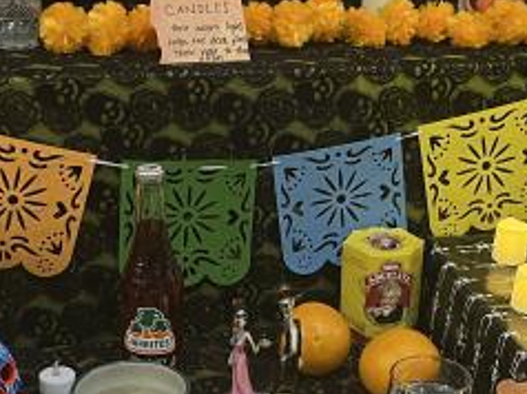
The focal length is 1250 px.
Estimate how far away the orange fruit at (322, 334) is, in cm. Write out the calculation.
Edges: (321, 302), (321, 376)
Physical span ~ 9.1 cm
Span in pixels = 376 - 302 = 74 px
Depth = focal length * physical span / span in pixels = 1250 * 9.1 / 74 = 153.7 cm
